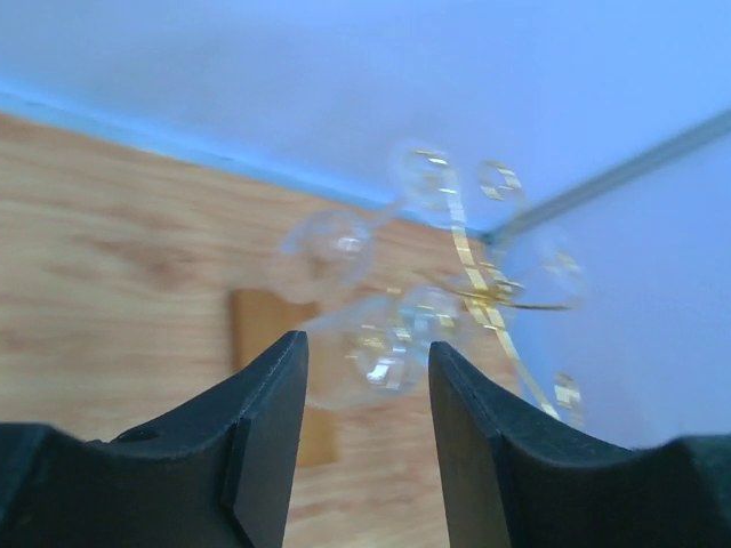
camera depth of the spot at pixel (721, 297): 773 mm.
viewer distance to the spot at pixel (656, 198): 861 mm.
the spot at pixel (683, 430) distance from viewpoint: 791 mm.
